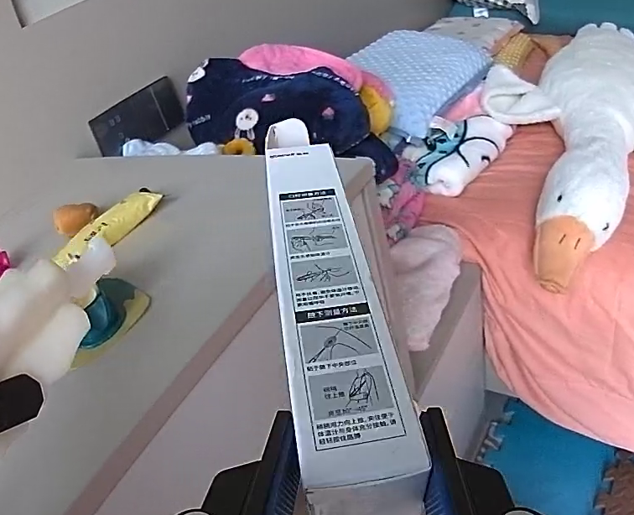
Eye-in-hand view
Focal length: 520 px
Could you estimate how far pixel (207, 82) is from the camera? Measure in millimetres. Approximately 771 millimetres.
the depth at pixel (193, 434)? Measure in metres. Approximately 0.299 metres.
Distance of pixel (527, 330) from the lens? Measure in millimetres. 783 millimetres, roughly.
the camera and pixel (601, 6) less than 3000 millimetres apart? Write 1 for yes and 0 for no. 1
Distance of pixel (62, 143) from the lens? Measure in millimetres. About 687 millimetres.
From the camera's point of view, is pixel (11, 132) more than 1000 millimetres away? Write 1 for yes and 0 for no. 0
